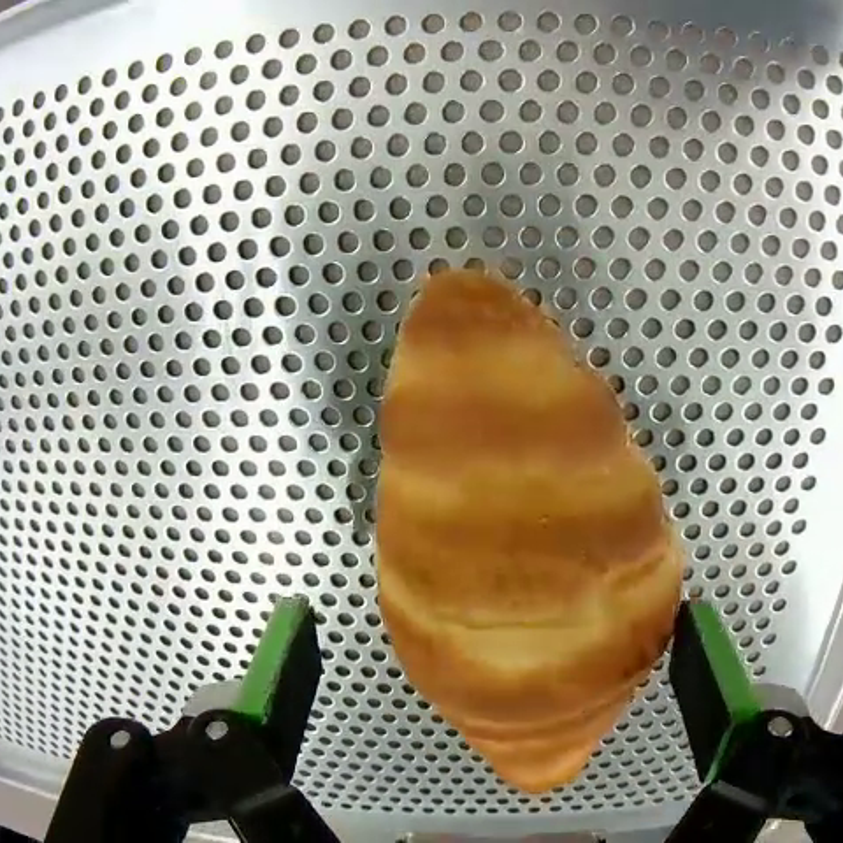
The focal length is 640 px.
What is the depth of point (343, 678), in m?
0.186
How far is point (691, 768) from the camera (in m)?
0.206
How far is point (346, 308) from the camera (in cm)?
14.4
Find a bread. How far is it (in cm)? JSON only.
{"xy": [531, 552], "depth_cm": 11.6}
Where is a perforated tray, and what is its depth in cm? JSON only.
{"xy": [195, 202], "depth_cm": 13.1}
